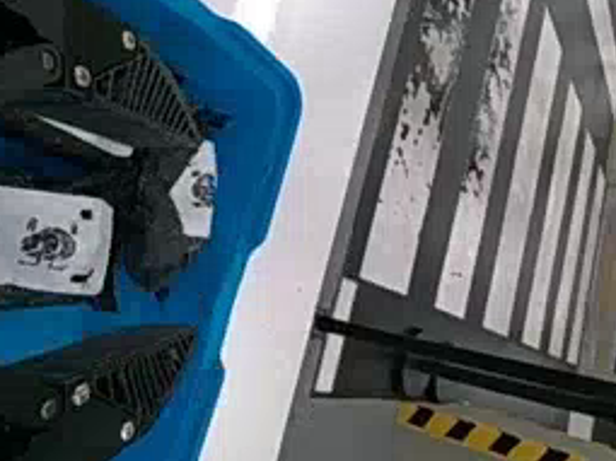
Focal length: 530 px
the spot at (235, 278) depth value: 35.6 centimetres
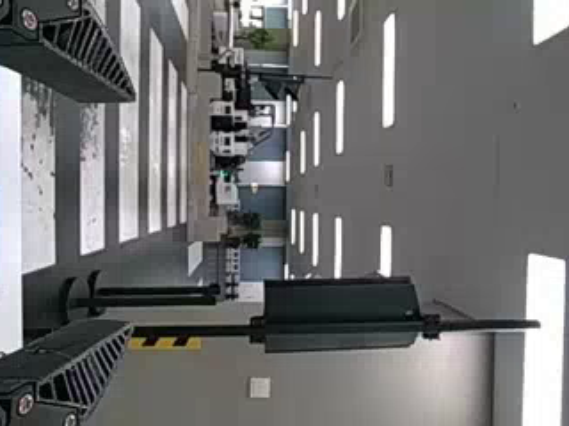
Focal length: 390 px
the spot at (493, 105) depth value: 260.5 centimetres
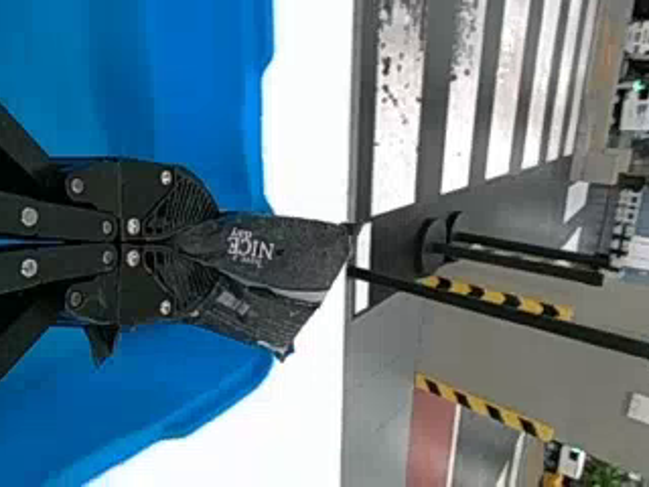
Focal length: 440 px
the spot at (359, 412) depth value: 222.4 centimetres
